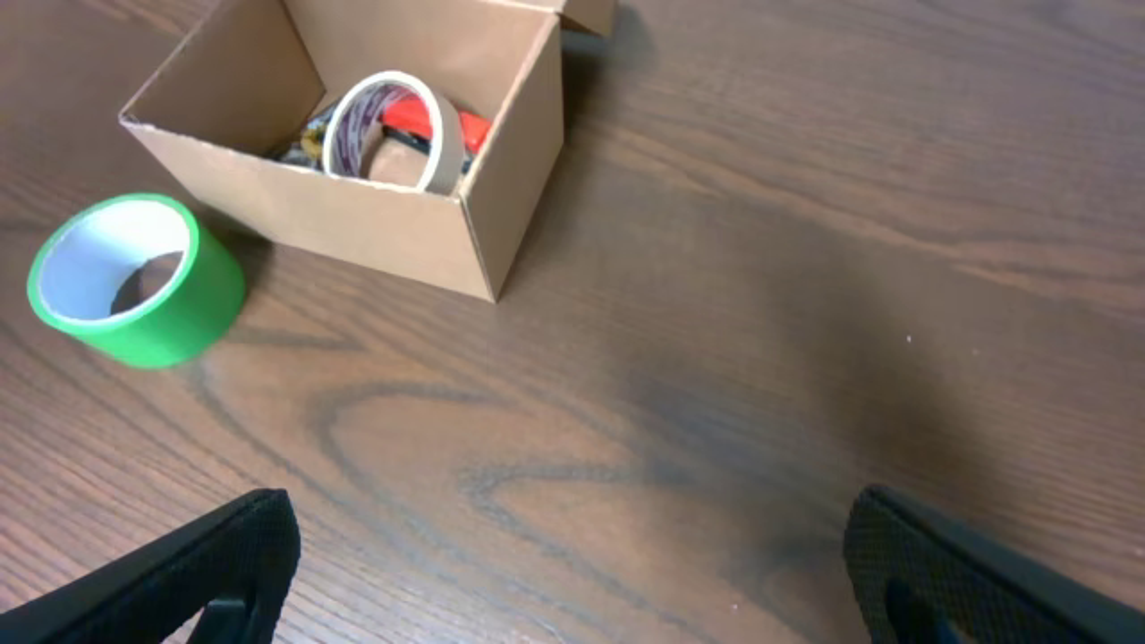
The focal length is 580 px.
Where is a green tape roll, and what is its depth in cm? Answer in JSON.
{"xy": [140, 226], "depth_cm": 34.4}
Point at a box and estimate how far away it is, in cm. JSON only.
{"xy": [276, 54], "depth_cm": 36.5}
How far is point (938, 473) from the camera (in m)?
0.295
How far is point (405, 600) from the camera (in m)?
0.278
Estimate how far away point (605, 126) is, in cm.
40.9
